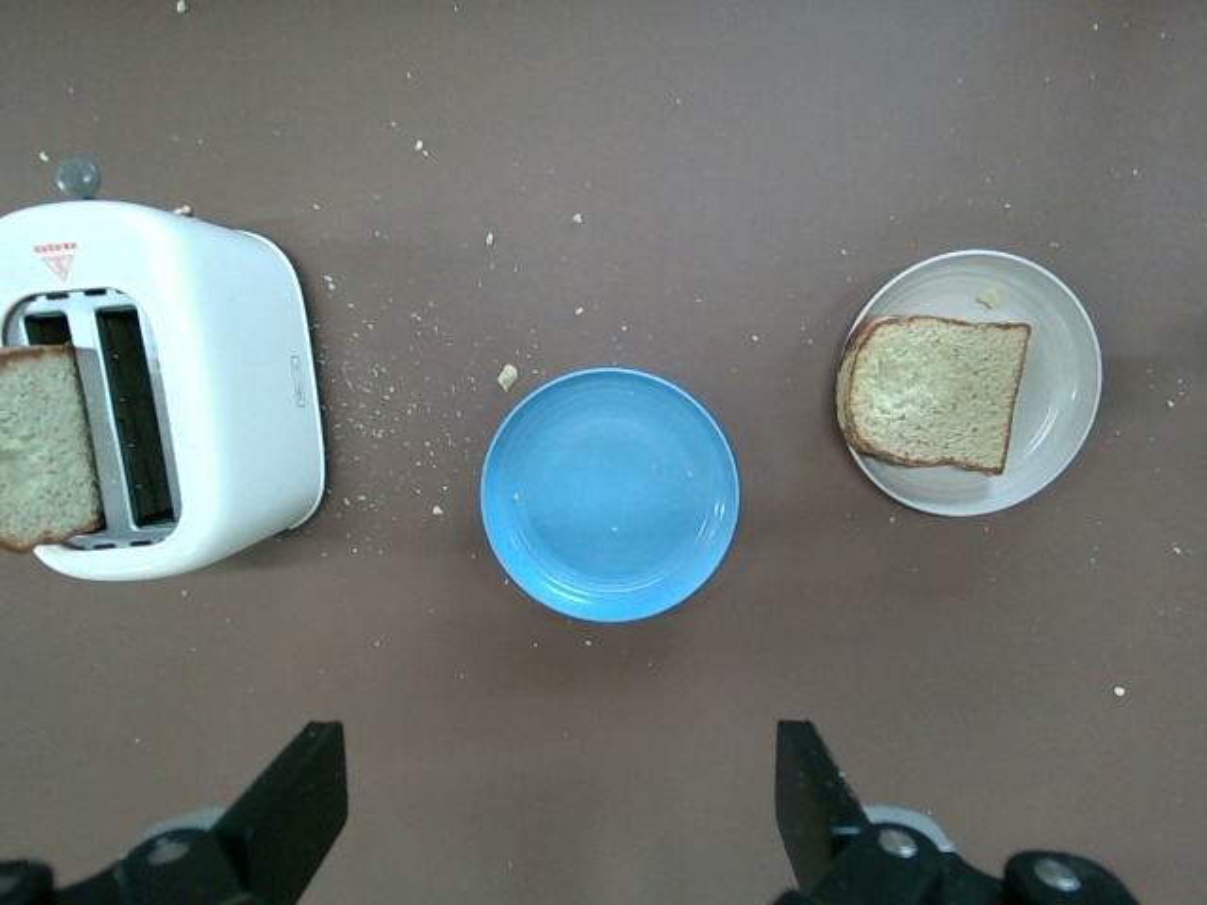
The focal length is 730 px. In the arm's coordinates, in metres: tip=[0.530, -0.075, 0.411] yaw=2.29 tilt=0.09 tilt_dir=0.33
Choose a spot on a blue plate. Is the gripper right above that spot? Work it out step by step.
Blue plate: at (610, 472)
Going straight down, the gripper lands at: (615, 449)
Offset right in the picture: about -0.005 m
Offset up in the picture: about -0.017 m
Picture right, in the arm's axes = (cos(yaw), sin(yaw)) = (cos(2.29), sin(2.29)) = (-0.659, 0.752)
Picture up, in the arm's axes = (-sin(yaw), cos(yaw)) = (-0.752, -0.659)
Move = offset right * picture right + offset up * picture up = -0.005 * (-0.659, 0.752) + (-0.017) * (-0.752, -0.659) = (0.016, 0.007) m
New position = tip + move = (0.530, -0.075) + (0.016, 0.007) = (0.546, -0.068) m
Distance to move = sqrt(0.016^2 + 0.007^2) = 0.017 m
Lined up (within 0.02 m)? 0.017 < 0.02, so yes
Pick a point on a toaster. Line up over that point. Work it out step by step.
Toaster: at (178, 310)
Going straight down, the gripper lands at: (615, 449)
Offset right in the picture: about -0.241 m
Offset up in the picture: about 0.109 m
Picture right, in the arm's axes = (cos(yaw), sin(yaw)) = (cos(2.29), sin(2.29)) = (-0.659, 0.752)
Picture up, in the arm's axes = (-sin(yaw), cos(yaw)) = (-0.752, -0.659)
Move = offset right * picture right + offset up * picture up = -0.241 * (-0.659, 0.752) + 0.109 * (-0.752, -0.659) = (0.077, -0.253) m
New position = tip + move = (0.530, -0.075) + (0.077, -0.253) = (0.607, -0.328) m
Distance to move = sqrt(0.077^2 + (-0.253)^2) = 0.264 m
Lined up before moving (within 0.02 m)? 0.264 >= 0.02, so no
